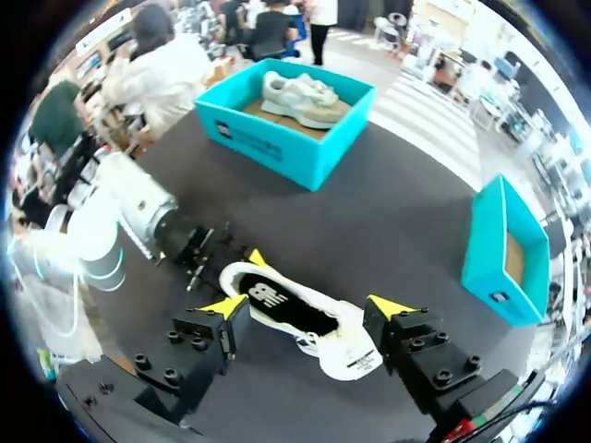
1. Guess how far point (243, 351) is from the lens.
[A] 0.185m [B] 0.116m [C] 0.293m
C
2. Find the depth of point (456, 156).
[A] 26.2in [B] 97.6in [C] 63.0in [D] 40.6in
C
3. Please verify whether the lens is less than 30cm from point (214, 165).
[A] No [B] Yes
A
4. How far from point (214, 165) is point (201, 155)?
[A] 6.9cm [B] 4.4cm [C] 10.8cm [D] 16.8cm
A
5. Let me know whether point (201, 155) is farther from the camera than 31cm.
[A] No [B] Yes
B
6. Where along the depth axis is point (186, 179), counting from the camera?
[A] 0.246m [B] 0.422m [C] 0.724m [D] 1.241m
B
